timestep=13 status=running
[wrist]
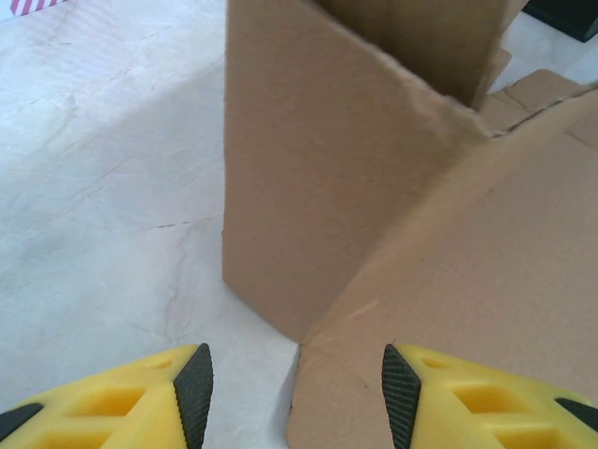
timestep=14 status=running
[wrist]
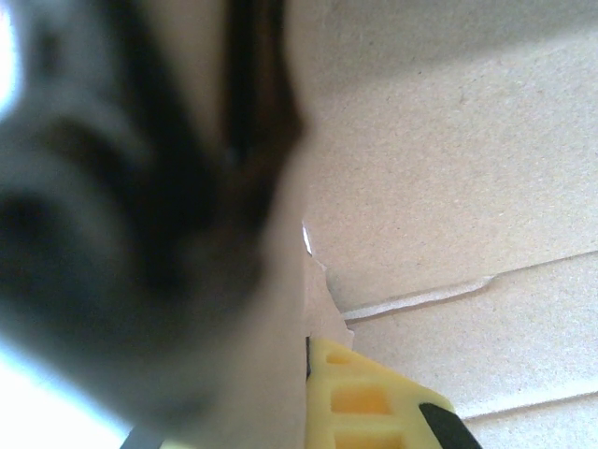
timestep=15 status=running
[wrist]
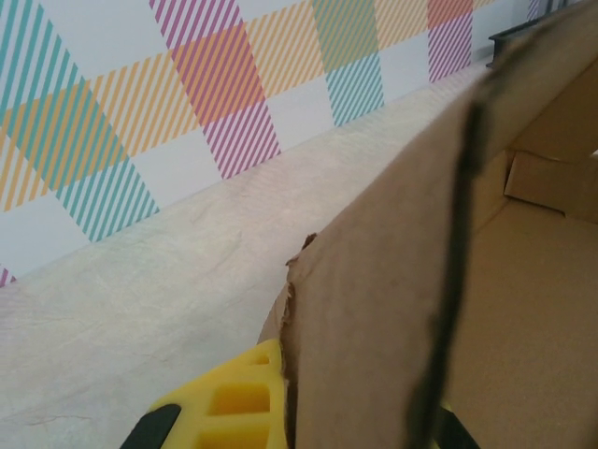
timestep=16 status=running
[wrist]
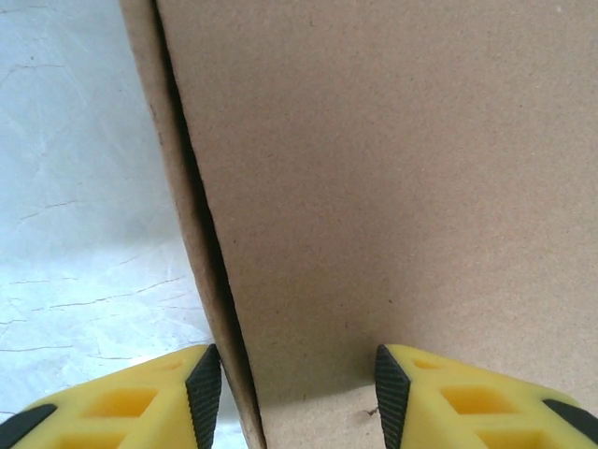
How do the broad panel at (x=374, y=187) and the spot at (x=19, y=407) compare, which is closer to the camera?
the broad panel at (x=374, y=187)
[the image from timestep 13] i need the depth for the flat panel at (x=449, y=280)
215 millimetres
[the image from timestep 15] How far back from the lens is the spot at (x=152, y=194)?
442 millimetres
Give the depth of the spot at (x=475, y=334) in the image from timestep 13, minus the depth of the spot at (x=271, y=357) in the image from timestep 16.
99 millimetres
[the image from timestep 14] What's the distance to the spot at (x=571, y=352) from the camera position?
141 millimetres
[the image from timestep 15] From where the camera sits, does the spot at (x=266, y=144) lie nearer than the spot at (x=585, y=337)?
no
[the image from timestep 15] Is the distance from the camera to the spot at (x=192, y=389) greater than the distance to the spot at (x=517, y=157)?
no
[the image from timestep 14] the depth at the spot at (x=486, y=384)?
140 millimetres
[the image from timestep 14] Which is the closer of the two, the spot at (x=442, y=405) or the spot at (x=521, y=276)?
the spot at (x=442, y=405)
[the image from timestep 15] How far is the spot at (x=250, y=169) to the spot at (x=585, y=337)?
378 millimetres
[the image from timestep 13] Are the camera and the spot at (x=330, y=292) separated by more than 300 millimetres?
no
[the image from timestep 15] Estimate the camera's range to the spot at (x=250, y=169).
482 millimetres
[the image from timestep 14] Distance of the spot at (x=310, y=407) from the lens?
61 millimetres
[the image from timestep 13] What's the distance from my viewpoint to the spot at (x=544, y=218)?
246 millimetres
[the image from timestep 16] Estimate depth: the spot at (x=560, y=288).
111 millimetres
